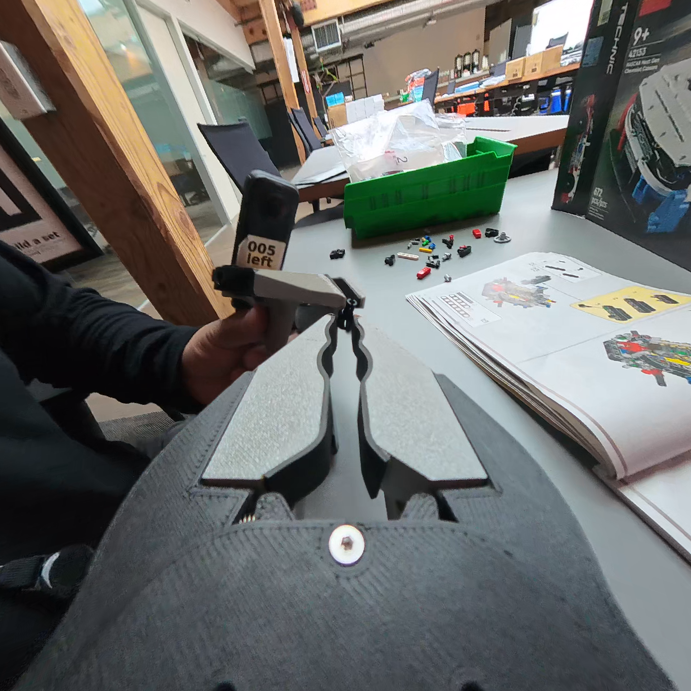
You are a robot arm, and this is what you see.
**Along the optical axis, what's the offset from the black sleeve at <93, 336> to the green bin at <426, 202> in cm?**
20.8 cm.

**Given 15 cm, is the grey counter at <392, 310> nearer the camera than that? Answer yes or no.**
No.

**Give me the depth of the open instruction booklet at <542, 336>. Give it in cm.**
26.0 cm.

**Which has the lower depth value, pixel <153, 166> or pixel <87, 4>?**
Pixel <153, 166>.

**What's the length of the vector from the grey counter at <392, 310> to the black sleeve at <93, 336> in cm?**
33.5 cm.

**distance from camera to pixel <578, 289> in cm?**
31.2 cm.

**Depth estimate for pixel <590, 218>, please. Give it in cm.**
43.1 cm.

**Quick one: pixel <67, 532> or pixel <89, 402>, which is farther out from the camera?**
Pixel <89, 402>.

